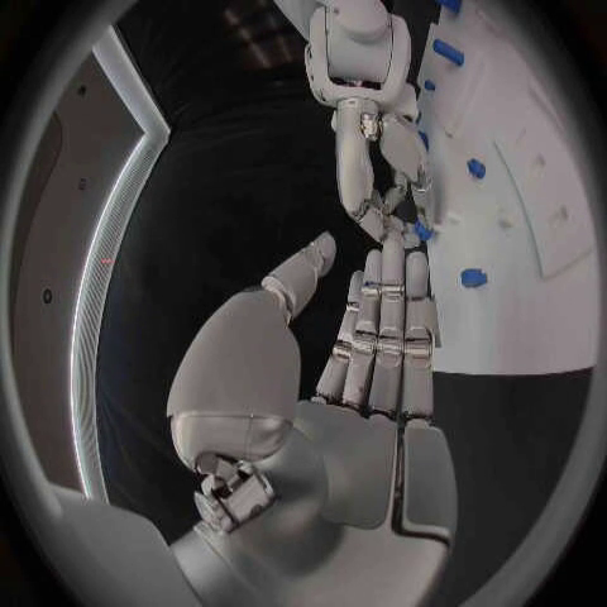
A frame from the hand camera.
[request] Does the camera see point column 457, row 326 from a shorter distance than point column 433, row 269? (Y/N)
[reply] Y
[request] Give the depth of point column 455, row 314 relative to the camera. Give it in cm. Use a full sentence.
[reply] The image puts point column 455, row 314 at a depth of 15.8 centimeters.
[request] What depth does the camera see point column 435, row 242 at? Give it in cm. Use a full sentence.
[reply] In this image, the depth of point column 435, row 242 is roughly 20.0 centimeters.
[request] need distance point column 435, row 242 to point column 453, row 224
Give it in cm. Use a full sentence.
[reply] The real-world distance between point column 435, row 242 and point column 453, row 224 is approximately 4.2 centimeters.
[request] From the camera's viewpoint, is point column 460, row 295 closer in than point column 431, row 144? (Y/N)
[reply] Y
